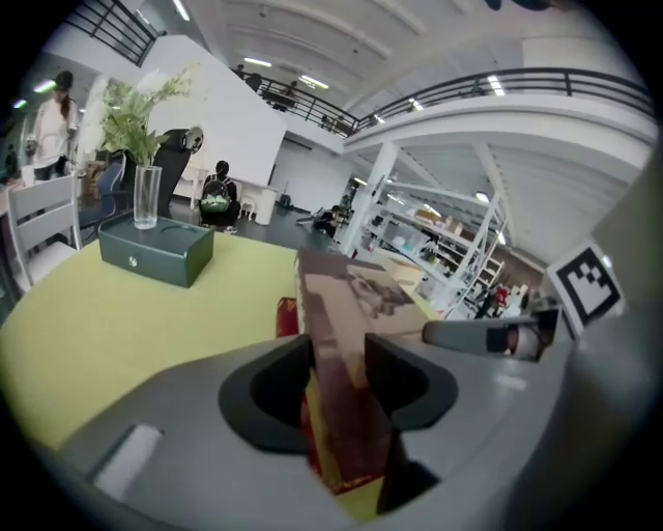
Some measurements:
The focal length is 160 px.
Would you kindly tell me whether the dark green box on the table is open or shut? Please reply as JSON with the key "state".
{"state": "shut"}

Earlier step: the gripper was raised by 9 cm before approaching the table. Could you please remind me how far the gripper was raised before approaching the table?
The gripper was raised by 9 cm.

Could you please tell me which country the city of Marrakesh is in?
Marrakesh is in Morocco.

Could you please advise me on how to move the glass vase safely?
Grip the glass vase gently and keep it upright so that it doesn't break or spill.

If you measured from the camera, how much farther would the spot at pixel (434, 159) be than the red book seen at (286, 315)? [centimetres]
236

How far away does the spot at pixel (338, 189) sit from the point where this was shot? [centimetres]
590

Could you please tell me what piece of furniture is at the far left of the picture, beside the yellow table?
It is a white chair with a slatted back.

